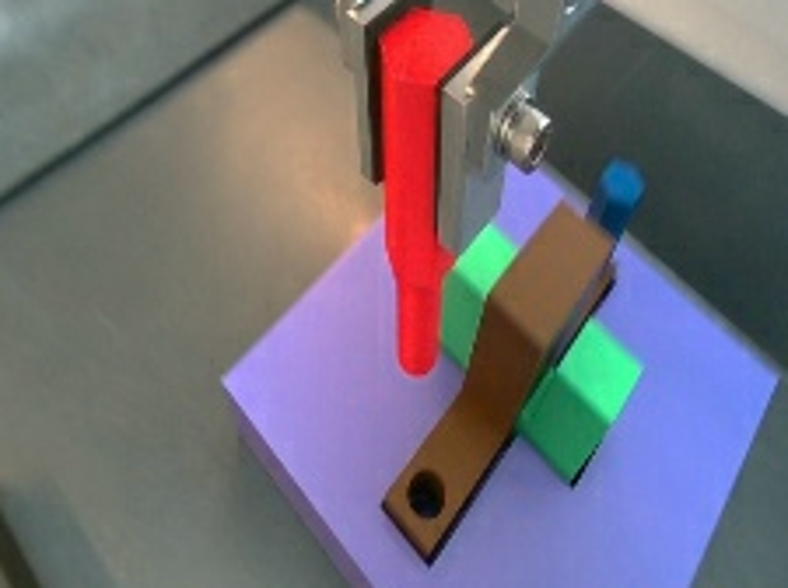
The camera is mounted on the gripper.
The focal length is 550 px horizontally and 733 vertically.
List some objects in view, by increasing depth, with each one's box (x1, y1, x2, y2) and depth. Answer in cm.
1. brown bracket: [382, 203, 613, 564], 23.8 cm
2. green block: [441, 224, 641, 483], 25.4 cm

